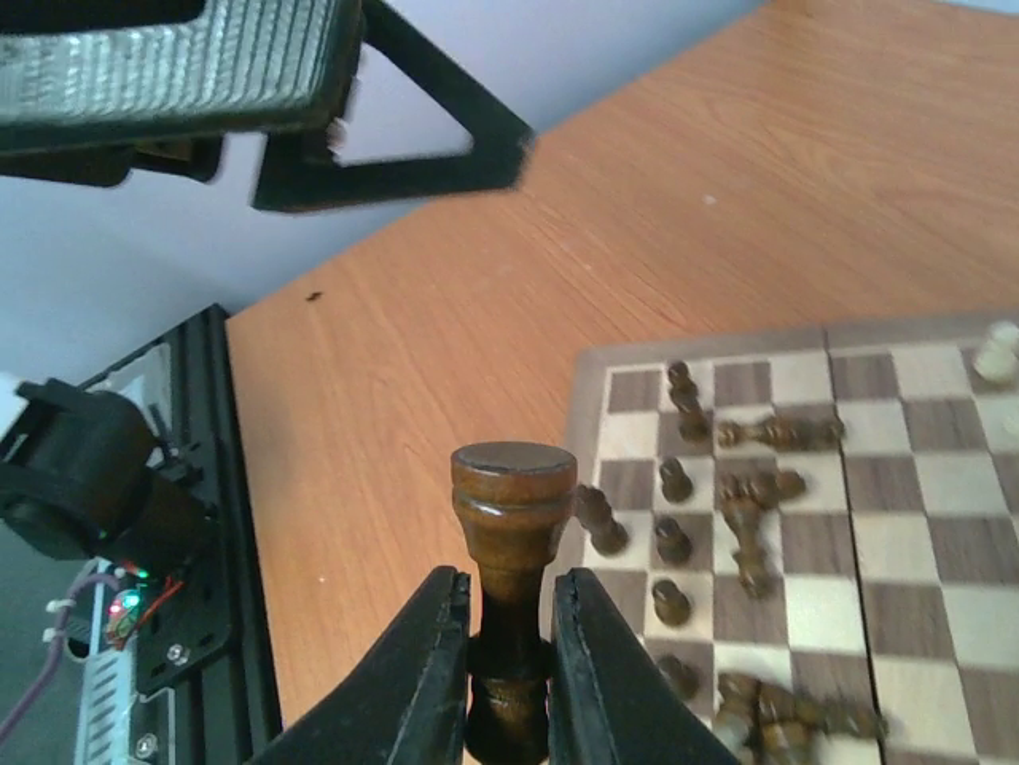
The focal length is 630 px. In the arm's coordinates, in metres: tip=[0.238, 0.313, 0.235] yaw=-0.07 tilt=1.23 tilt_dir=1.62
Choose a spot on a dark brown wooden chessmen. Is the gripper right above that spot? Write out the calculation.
Dark brown wooden chessmen: at (511, 486)
Spot straight below the gripper: (518, 592)
Offset right in the image: about 0.007 m
Offset up in the image: about 0.004 m
Image right, in the arm's axes = (cos(yaw), sin(yaw)) = (cos(-0.07), sin(-0.07)) = (0.998, -0.070)
Image up, in the arm's axes = (-sin(yaw), cos(yaw)) = (0.070, 0.998)
Move = offset right * image right + offset up * image up = 0.007 * (0.998, -0.070) + 0.004 * (0.070, 0.998) = (0.007, 0.004) m
Target = tip + move = (0.238, 0.313) + (0.007, 0.004) = (0.245, 0.317) m
Distance to move = sqrt(0.007^2 + 0.004^2) = 0.008 m
Lined up (within 0.02 m)? 0.008 < 0.02, so yes
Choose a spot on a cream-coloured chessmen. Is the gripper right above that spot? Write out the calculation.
Cream-coloured chessmen: at (995, 362)
Spot straight below the gripper: (518, 592)
Offset right in the image: about 0.170 m
Offset up in the image: about 0.159 m
Image right, in the arm's axes = (cos(yaw), sin(yaw)) = (cos(-0.07), sin(-0.07)) = (0.998, -0.070)
Image up, in the arm's axes = (-sin(yaw), cos(yaw)) = (0.070, 0.998)
Move = offset right * image right + offset up * image up = 0.170 * (0.998, -0.070) + 0.159 * (0.070, 0.998) = (0.181, 0.147) m
Target = tip + move = (0.238, 0.313) + (0.181, 0.147) = (0.419, 0.460) m
Distance to move = sqrt(0.181^2 + 0.147^2) = 0.233 m
Lined up (within 0.02 m)? 0.233 >= 0.02, so no
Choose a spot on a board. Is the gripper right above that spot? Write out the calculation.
Board: at (889, 612)
Spot straight below the gripper: (518, 592)
Offset right in the image: about 0.088 m
Offset up in the image: about 0.057 m (measured in the arm's xy plane; from this camera angle, the point appears below the landing spot)
Image right, in the arm's axes = (cos(yaw), sin(yaw)) = (cos(-0.07), sin(-0.07)) = (0.998, -0.070)
Image up, in the arm's axes = (-sin(yaw), cos(yaw)) = (0.070, 0.998)
Move = offset right * image right + offset up * image up = 0.088 * (0.998, -0.070) + 0.057 * (0.070, 0.998) = (0.092, 0.051) m
Target = tip + move = (0.238, 0.313) + (0.092, 0.051) = (0.330, 0.364) m
Distance to move = sqrt(0.092^2 + 0.051^2) = 0.105 m
Lined up (within 0.02 m)? 0.105 >= 0.02, so no
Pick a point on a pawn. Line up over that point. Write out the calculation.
Pawn: at (677, 486)
Spot straight below the gripper: (518, 592)
Offset right in the image: about 0.016 m
Offset up in the image: about 0.124 m
Image right, in the arm's axes = (cos(yaw), sin(yaw)) = (cos(-0.07), sin(-0.07)) = (0.998, -0.070)
Image up, in the arm's axes = (-sin(yaw), cos(yaw)) = (0.070, 0.998)
Move = offset right * image right + offset up * image up = 0.016 * (0.998, -0.070) + 0.124 * (0.070, 0.998) = (0.025, 0.123) m
Target = tip + move = (0.238, 0.313) + (0.025, 0.123) = (0.263, 0.436) m
Distance to move = sqrt(0.025^2 + 0.123^2) = 0.126 m
Lined up to begin with (within 0.02 m)? 0.126 >= 0.02, so no
